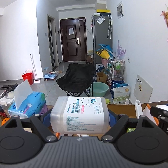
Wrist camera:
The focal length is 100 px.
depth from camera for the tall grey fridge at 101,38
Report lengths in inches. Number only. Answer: 99
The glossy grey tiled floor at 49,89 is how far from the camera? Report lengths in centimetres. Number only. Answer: 218
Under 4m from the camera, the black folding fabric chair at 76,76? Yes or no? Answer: yes
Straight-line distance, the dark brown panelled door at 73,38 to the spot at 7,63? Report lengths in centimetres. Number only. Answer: 294
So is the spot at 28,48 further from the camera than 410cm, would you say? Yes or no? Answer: no
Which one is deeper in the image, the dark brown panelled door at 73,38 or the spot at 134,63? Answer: dark brown panelled door at 73,38
